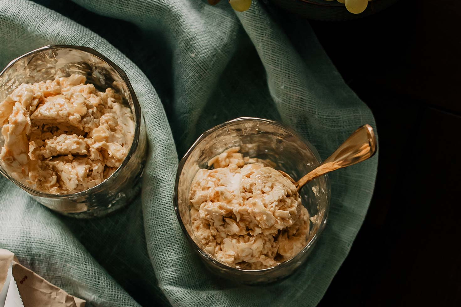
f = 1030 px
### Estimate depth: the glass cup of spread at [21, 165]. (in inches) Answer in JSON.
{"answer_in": 20.8}

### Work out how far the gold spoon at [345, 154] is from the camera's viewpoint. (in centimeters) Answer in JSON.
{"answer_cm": 52.0}

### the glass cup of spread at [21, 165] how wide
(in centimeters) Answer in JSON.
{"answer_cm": 8.3}

